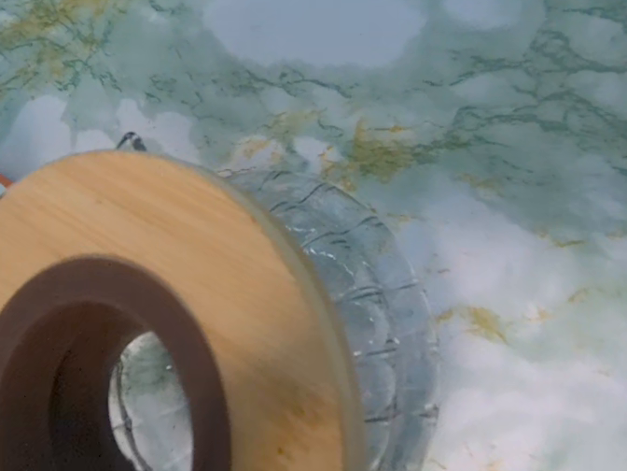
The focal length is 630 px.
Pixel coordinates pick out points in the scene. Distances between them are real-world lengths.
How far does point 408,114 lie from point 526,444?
0.099 meters

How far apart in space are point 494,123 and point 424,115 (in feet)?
0.072

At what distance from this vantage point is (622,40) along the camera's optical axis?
186 mm

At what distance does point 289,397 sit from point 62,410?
61mm

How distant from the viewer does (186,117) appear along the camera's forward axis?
23.7 cm

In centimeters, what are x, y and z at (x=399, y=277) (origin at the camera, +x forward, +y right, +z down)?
(20.5, 2.7, 1.1)

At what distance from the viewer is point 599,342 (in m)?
0.187

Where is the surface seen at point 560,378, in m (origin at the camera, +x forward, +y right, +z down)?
(0.190, 0.070, 0.037)

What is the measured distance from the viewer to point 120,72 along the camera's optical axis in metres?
0.250

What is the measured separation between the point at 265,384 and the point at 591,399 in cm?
12.0

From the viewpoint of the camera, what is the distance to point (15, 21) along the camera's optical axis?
0.272 meters

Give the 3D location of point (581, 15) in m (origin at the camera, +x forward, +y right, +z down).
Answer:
(0.189, 0.080, -0.063)

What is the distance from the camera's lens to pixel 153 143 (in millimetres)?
242

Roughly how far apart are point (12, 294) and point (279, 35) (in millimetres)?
137

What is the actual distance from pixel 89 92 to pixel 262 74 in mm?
82

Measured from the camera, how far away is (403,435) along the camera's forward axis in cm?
18.9

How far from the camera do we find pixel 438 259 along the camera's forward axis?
20.3cm

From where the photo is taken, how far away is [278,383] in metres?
0.105
